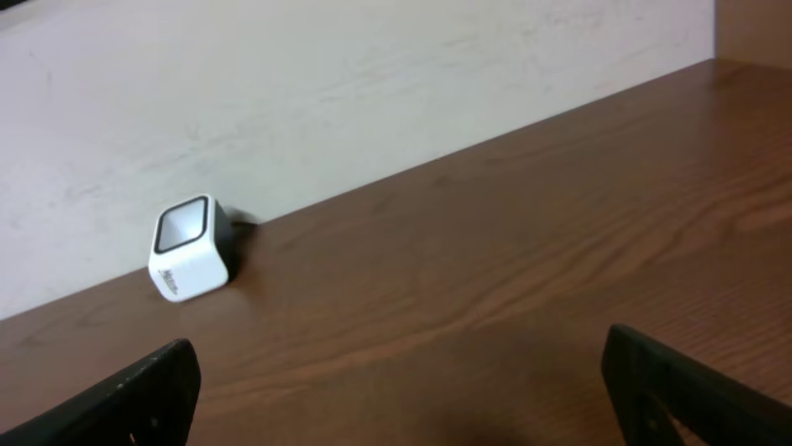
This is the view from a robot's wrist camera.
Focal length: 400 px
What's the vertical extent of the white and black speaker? 3.2 inches.
